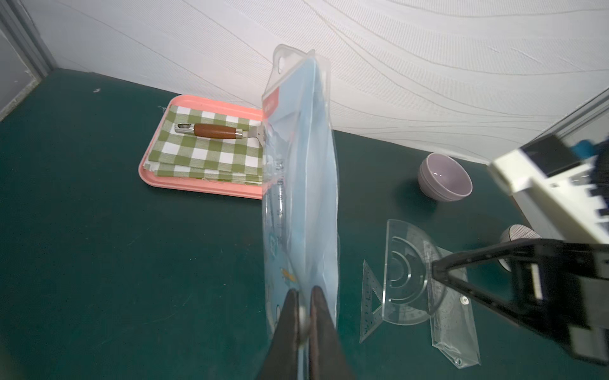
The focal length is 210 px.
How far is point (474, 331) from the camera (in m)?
0.36
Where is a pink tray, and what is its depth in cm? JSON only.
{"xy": [187, 100], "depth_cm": 45.4}
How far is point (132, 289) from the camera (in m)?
0.27
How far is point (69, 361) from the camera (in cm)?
22.6
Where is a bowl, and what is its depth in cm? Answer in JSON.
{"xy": [442, 173], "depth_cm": 51.3}
